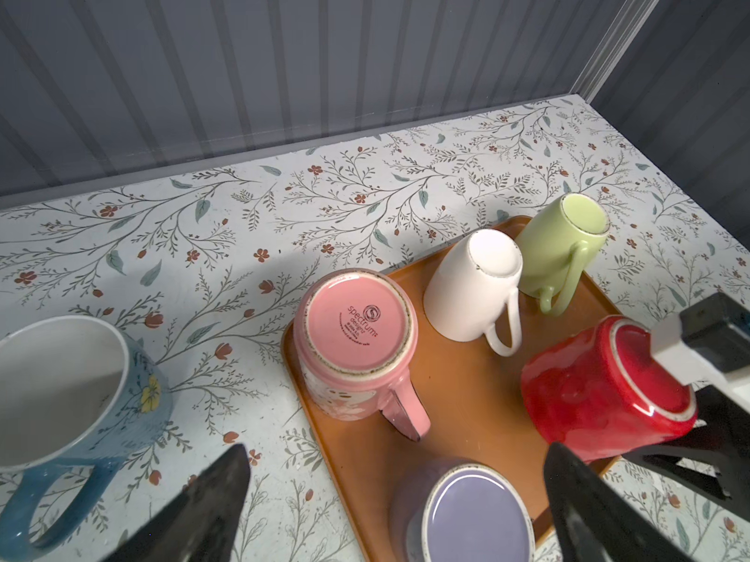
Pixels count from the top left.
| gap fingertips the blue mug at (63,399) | 29 centimeters |
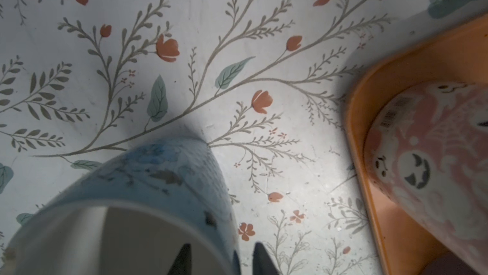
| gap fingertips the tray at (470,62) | 19 centimeters |
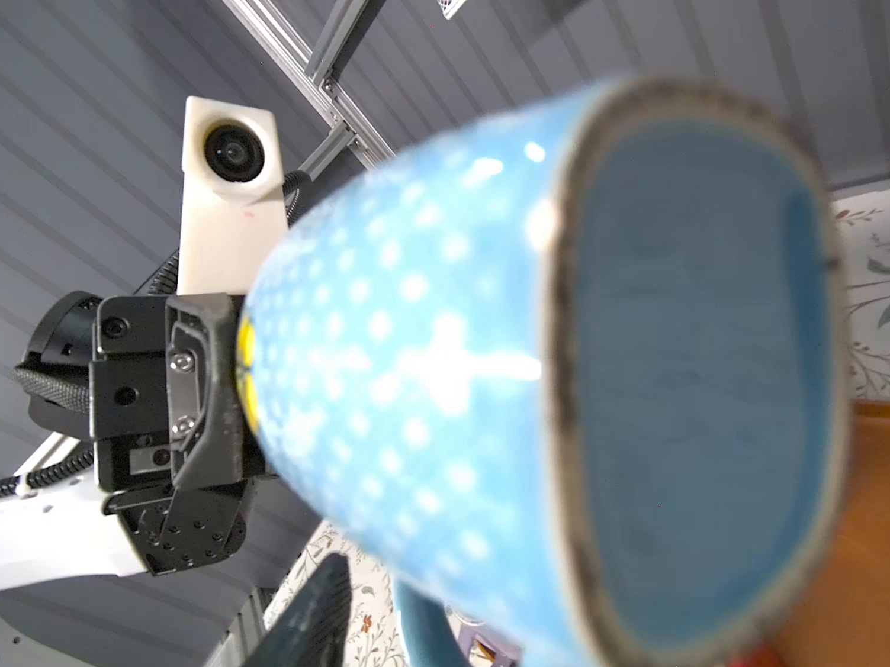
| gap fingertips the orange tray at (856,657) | 27 centimeters |
